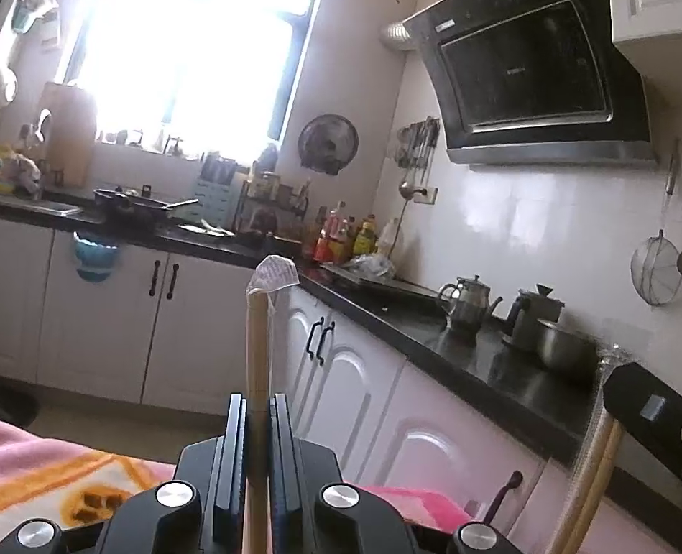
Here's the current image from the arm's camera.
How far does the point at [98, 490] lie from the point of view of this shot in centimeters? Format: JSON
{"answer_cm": 37}
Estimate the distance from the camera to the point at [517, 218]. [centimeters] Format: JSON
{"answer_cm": 138}
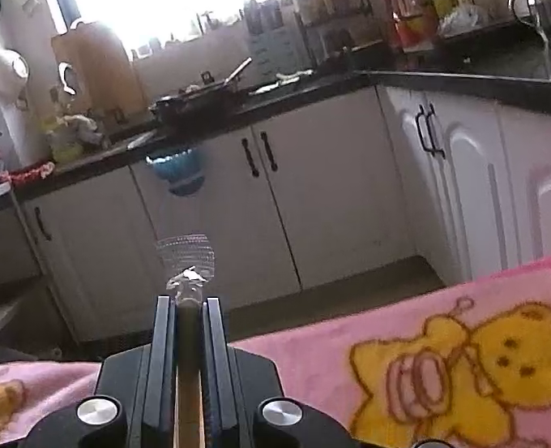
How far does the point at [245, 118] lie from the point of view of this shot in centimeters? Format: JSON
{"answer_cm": 151}
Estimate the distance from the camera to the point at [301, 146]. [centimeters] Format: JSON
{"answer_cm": 154}
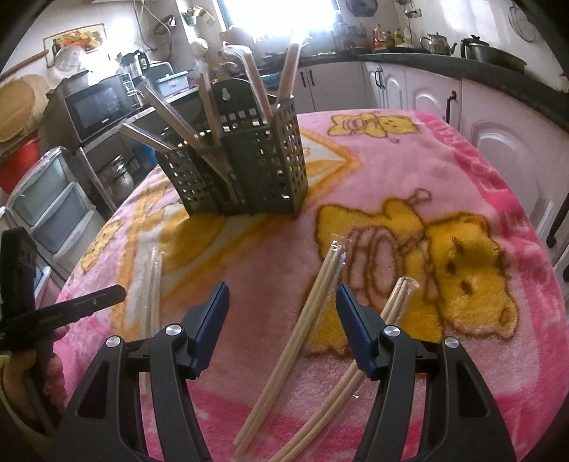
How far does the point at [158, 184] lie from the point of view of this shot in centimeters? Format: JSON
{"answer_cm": 44}
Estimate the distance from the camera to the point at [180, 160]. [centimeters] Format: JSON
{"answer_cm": 24}
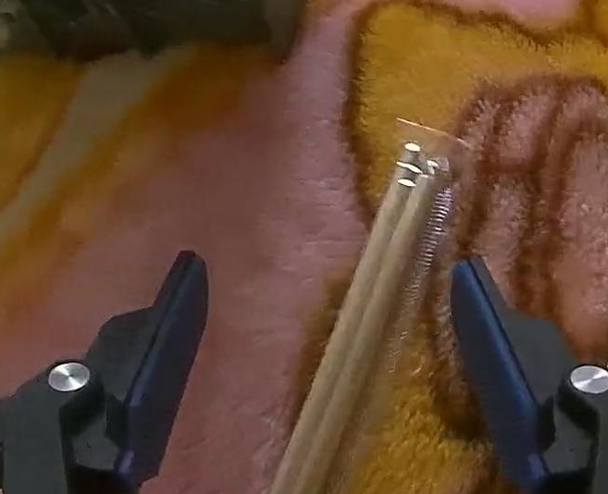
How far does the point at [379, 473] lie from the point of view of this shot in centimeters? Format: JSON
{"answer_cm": 12}
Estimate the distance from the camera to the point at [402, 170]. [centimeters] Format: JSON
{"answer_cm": 15}
